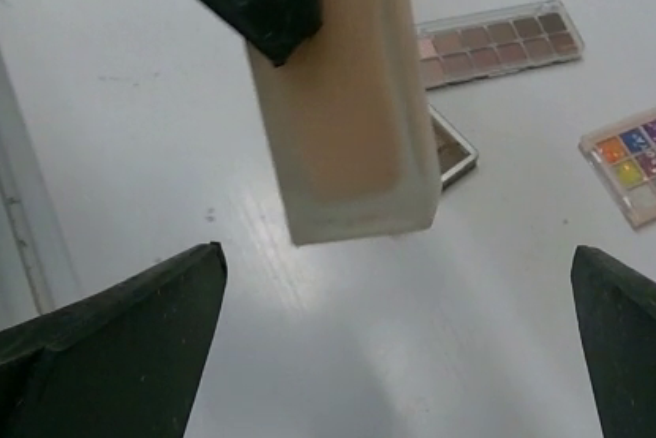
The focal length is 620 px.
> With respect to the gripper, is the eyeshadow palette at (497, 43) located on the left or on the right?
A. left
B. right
B. right
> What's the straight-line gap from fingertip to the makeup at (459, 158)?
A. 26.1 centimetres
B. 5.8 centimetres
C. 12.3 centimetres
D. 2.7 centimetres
A. 26.1 centimetres
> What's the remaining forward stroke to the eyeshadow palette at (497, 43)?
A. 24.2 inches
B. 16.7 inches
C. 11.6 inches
C. 11.6 inches
